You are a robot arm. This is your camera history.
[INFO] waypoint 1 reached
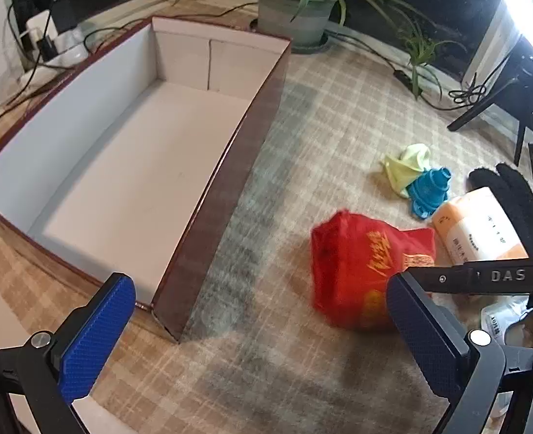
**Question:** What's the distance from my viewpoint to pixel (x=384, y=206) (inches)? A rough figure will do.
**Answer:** 12

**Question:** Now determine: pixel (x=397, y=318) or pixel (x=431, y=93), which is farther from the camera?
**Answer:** pixel (x=431, y=93)

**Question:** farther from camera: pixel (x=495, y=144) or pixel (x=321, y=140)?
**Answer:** pixel (x=495, y=144)

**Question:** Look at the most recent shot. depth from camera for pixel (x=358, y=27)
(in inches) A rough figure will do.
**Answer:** 20

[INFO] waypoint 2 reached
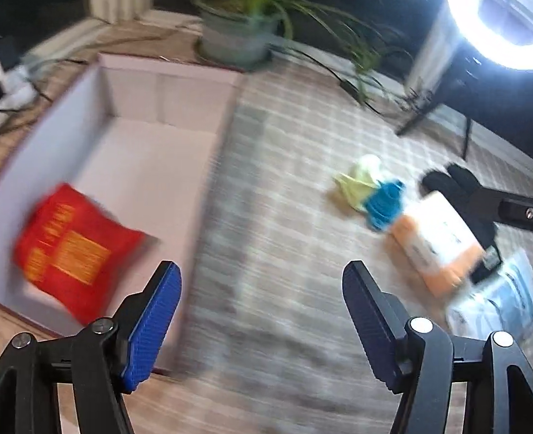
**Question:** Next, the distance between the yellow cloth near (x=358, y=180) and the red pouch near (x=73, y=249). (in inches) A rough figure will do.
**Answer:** 12

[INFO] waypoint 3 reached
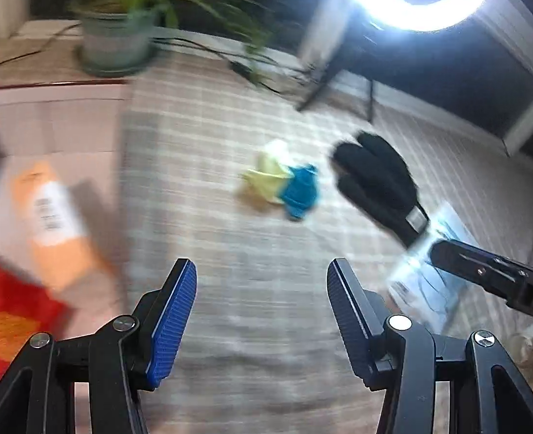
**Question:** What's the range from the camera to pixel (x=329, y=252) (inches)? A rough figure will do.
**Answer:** 14

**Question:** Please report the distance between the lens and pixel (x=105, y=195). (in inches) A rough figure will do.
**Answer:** 12

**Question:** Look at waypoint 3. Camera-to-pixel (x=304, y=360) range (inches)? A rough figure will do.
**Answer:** 11

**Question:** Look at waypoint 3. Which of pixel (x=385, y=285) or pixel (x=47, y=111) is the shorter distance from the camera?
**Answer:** pixel (x=47, y=111)

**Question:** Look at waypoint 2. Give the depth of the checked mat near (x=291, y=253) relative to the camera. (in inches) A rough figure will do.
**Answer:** 12

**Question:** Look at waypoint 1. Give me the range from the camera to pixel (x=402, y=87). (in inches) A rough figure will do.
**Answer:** 18

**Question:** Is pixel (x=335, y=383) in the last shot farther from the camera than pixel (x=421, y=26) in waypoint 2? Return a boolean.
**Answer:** False

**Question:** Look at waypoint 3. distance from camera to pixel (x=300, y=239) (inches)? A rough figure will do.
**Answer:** 14

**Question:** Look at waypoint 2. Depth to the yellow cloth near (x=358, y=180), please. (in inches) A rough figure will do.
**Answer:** 14

